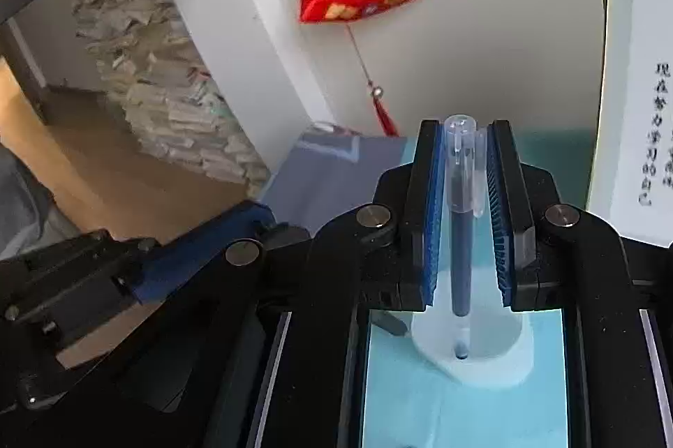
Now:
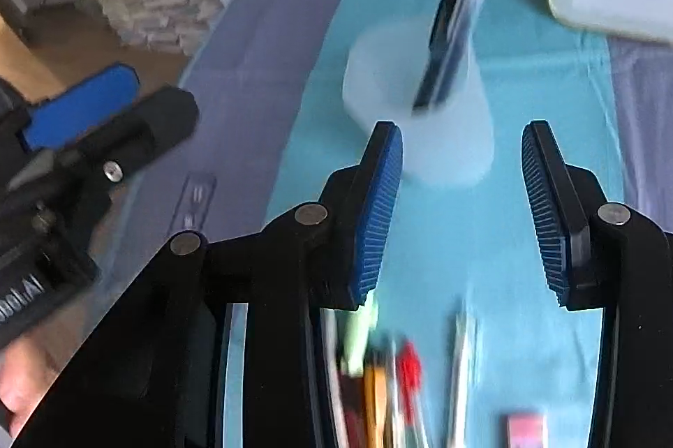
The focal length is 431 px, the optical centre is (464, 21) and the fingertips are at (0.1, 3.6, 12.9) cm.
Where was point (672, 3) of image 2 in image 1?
out of view
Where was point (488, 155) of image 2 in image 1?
[528, 364]
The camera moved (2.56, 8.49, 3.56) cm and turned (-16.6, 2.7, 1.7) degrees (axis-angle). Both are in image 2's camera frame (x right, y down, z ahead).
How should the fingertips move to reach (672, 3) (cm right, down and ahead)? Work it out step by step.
Same point in image 1: out of view, so can't triangulate
Depth ≈ 28.6 cm
Right of the camera ≈ 15.1 cm
Down from the camera ≈ -1.3 cm
From the fingertips = (right, down, depth) - fingertips = (15.1, -1.3, 28.6) - (0.1, 3.6, 12.9) = (15.0, -4.9, 15.7) cm
Between the fingers? no
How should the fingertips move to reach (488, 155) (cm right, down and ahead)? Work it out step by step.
Same point in image 1: (528, 364)
Lens distortion: too large to triangulate
Depth ≈ 26.0 cm
Right of the camera ≈ 1.5 cm
Down from the camera ≈ 8.3 cm
From the fingertips = (right, down, depth) - fingertips = (1.5, 8.3, 26.0) - (0.1, 3.6, 12.9) = (1.4, 4.7, 13.1) cm
Between the fingers? no
